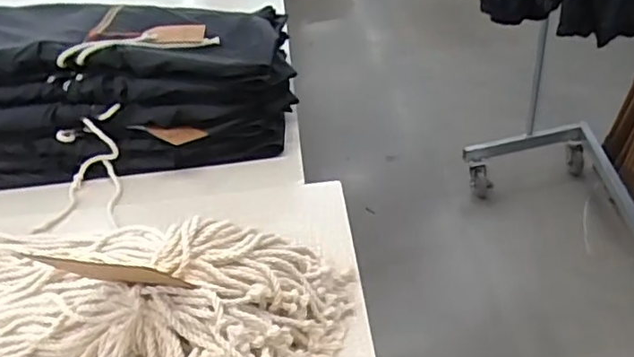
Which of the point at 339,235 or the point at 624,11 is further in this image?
the point at 624,11

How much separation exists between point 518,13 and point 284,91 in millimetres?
692

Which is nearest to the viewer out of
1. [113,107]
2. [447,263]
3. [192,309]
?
[192,309]

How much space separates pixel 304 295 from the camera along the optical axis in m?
0.65

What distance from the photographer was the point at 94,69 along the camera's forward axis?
91.5 centimetres

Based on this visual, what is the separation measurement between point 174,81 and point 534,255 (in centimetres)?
142.6

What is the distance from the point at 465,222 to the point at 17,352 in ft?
5.19

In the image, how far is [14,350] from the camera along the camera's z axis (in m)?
0.63

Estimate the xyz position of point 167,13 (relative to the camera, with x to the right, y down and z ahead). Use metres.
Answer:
(-0.272, -0.304, 1.117)

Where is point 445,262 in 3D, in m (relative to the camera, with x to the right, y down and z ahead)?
(0.408, 0.264, 1.870)

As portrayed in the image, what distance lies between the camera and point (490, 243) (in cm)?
194.8

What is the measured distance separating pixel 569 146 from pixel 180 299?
1.86 meters

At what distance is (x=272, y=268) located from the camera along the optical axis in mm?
653

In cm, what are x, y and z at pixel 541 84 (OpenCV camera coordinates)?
(76.4, -31.8, 197.7)

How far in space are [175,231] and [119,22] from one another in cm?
63.5

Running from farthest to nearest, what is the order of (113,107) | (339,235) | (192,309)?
(113,107) > (339,235) > (192,309)

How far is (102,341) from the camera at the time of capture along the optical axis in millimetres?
614

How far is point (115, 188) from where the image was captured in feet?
3.05

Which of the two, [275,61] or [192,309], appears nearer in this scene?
[192,309]

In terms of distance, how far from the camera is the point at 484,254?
192.0cm

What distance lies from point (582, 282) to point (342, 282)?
4.628ft

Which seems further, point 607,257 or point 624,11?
point 607,257

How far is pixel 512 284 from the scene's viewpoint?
1.85 metres
